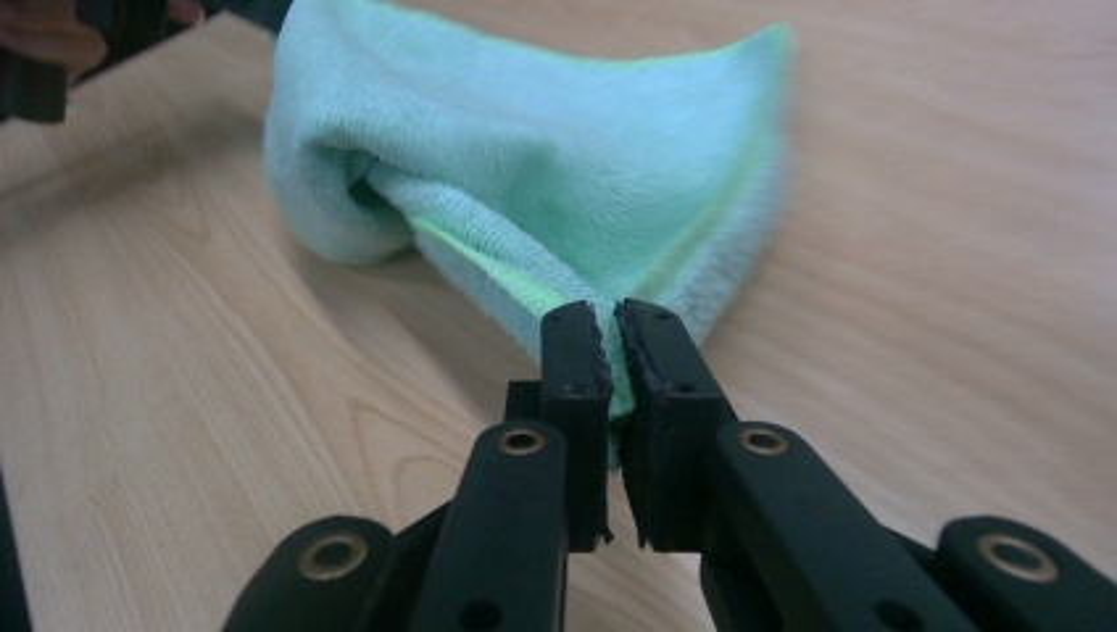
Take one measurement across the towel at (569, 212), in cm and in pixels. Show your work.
Physical span ≈ 16.7 cm
Endpoints: (276, 195), (773, 224)
Apparent span = sqrt((773 - 276)^2 + (224 - 195)^2) = 498 px
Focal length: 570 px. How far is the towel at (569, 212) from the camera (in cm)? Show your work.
Distance from the camera = focal length * physical span / apparent span = 570 * 16.7 / 498 = 19.1 cm
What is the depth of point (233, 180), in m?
0.283
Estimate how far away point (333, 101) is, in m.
0.171
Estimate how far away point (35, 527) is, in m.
0.174
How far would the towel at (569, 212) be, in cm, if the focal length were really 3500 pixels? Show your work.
Distance from the camera = focal length * physical span / apparent span = 3500 * 16.7 / 498 = 117.4 cm
